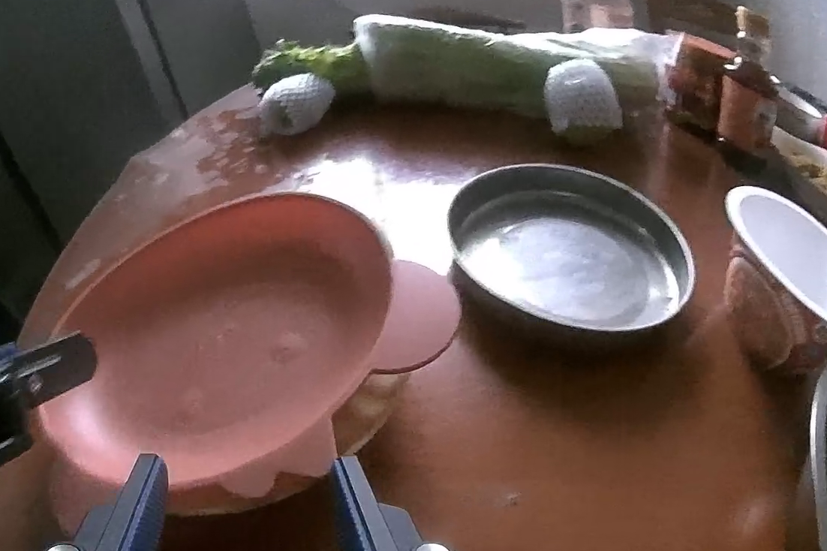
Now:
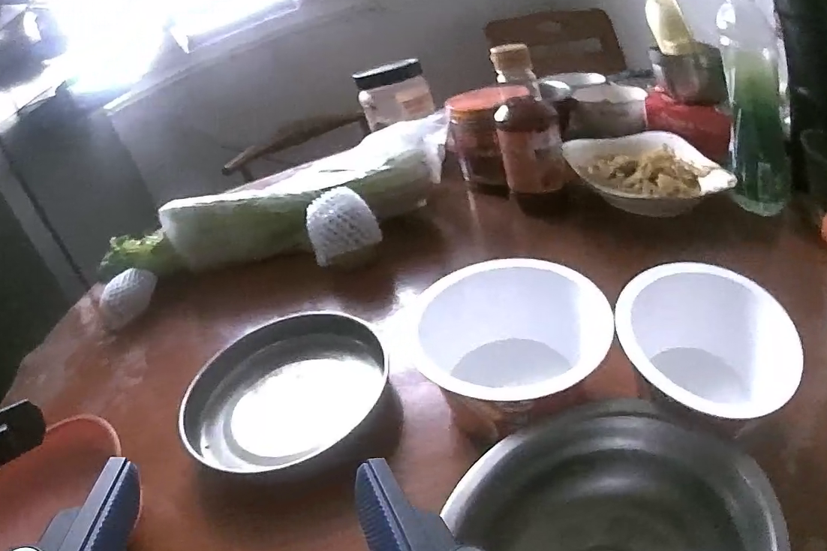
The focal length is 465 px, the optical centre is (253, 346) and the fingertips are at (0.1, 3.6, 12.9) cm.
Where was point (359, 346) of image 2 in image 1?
[630, 225]
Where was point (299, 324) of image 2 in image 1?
[560, 178]
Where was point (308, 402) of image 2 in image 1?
[575, 266]
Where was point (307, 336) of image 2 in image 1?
[568, 195]
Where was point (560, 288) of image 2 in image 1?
[818, 245]
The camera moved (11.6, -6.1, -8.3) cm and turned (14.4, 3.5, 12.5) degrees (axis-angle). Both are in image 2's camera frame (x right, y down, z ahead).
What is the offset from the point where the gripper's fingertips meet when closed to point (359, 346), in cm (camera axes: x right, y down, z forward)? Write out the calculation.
Match in image 1: (630, 225)
Lens distortion: too large to triangulate
Depth by eye ≈ 30.8 cm
Right of the camera ≈ 7.2 cm
Down from the camera ≈ 0.0 cm
From the fingertips = (right, down, depth) − fingertips = (7.2, 0.0, 30.8) − (0.1, 3.6, 12.9) = (7.1, -3.6, 17.9) cm
Is that point where the fingertips would close? no
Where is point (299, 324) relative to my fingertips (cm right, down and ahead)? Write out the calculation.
Match in image 1: (560, 178)
Lens distortion: too large to triangulate
Depth by eye ≈ 33.7 cm
Right of the camera = (x − centre x) × depth / focal length = (299 − 253) × 33.7 / 465 = 3.3 cm
Down from the camera = (y − centre y) × depth / focal length = (324 − 346) × 33.7 / 465 = -1.6 cm
From the fingertips = (right, down, depth) − fingertips = (3.3, -1.6, 33.7) − (0.1, 3.6, 12.9) = (3.2, -5.2, 20.8) cm
Is that point where the fingertips would close? no
